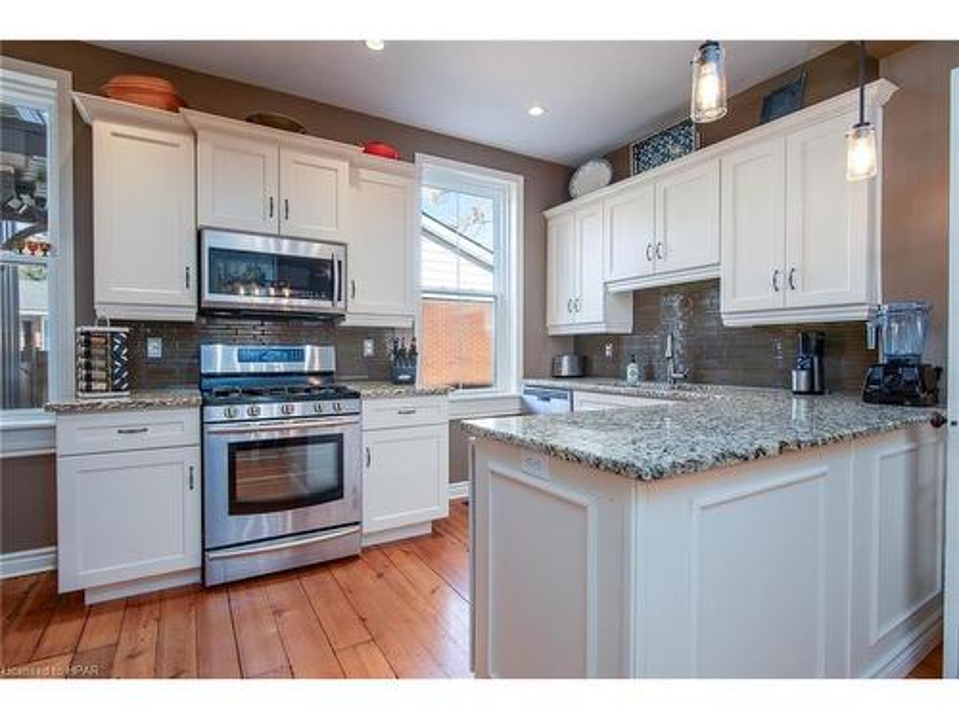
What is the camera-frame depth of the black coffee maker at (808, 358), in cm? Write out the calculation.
Edges: (808, 330), (808, 394)
Actual size parallel to the image plane ≈ 33.3 cm
Apparent size = 394 - 330 = 64 px
Focal length ≈ 490 px
Depth = focal length × actual size / apparent size = 490 × 33.3 / 64 = 255.0 cm
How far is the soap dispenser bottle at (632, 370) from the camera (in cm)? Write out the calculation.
Edges: (632, 354), (632, 384)
Actual size parallel to the image plane ≈ 22.0 cm
Apparent size = 384 - 354 = 30 px
Depth = focal length × actual size / apparent size = 490 × 22.0 / 30 = 359.3 cm
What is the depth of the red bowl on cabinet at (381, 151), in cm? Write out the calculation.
Edges: (362, 147), (400, 154)
Actual size parallel to the image plane ≈ 24.7 cm
Apparent size = √((400 - 362)² + (154 - 147)²) = 39 px
Depth = focal length × actual size / apparent size = 490 × 24.7 / 39 = 310.3 cm
